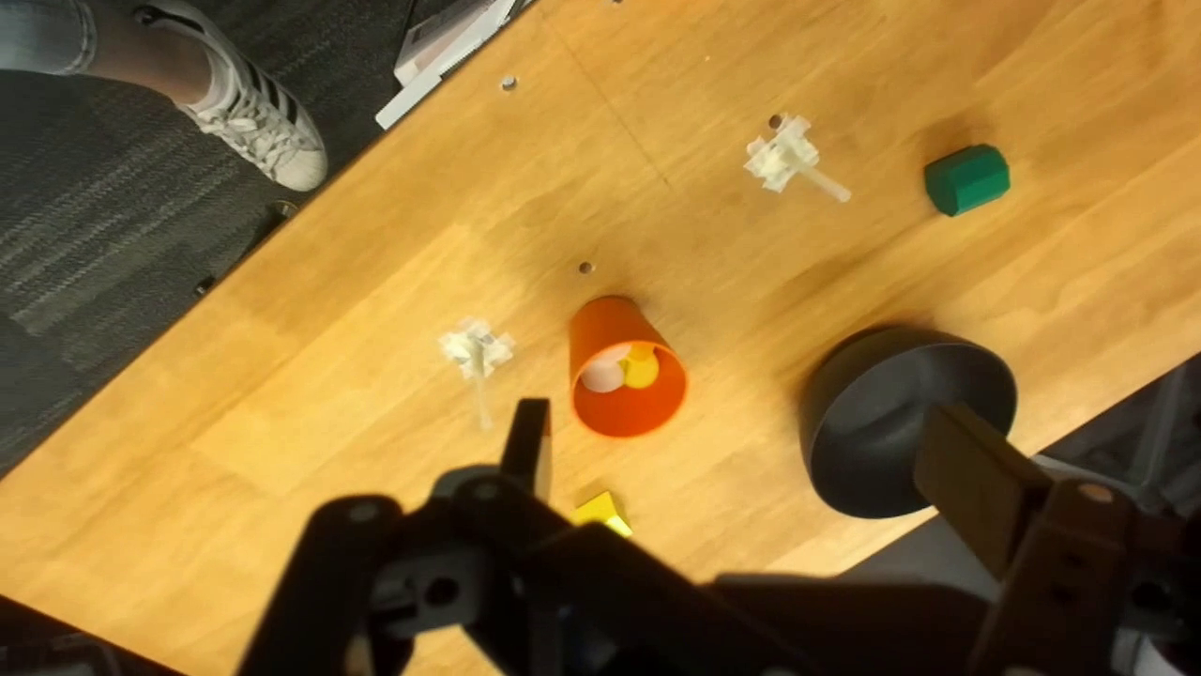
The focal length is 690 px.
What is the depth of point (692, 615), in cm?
7.9
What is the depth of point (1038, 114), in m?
0.481
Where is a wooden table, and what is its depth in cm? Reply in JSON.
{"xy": [282, 394], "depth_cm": 49.7}
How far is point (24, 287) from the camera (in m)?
1.178
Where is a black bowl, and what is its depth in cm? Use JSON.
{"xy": [863, 441], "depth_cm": 60.1}
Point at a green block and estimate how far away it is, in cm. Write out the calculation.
Pixel: (969, 178)
Opposite edges: (956, 152), (978, 206)
Size in the image = √((978 − 956)² + (206 − 152)²) = 58 px
Real size ≈ 3.9 cm
Depth = focal length × real size ÷ size in the image = 690 × 3.9 ÷ 58 = 46.4 cm
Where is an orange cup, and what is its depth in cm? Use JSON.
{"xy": [605, 323], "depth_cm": 45.6}
